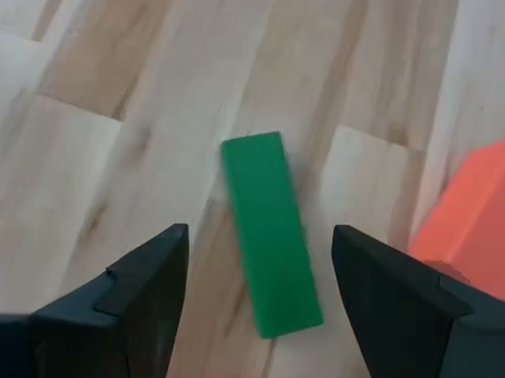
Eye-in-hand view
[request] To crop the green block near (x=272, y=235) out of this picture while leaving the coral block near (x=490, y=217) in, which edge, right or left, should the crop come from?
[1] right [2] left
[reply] [2]
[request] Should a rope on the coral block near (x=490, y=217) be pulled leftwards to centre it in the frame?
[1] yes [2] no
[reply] [1]
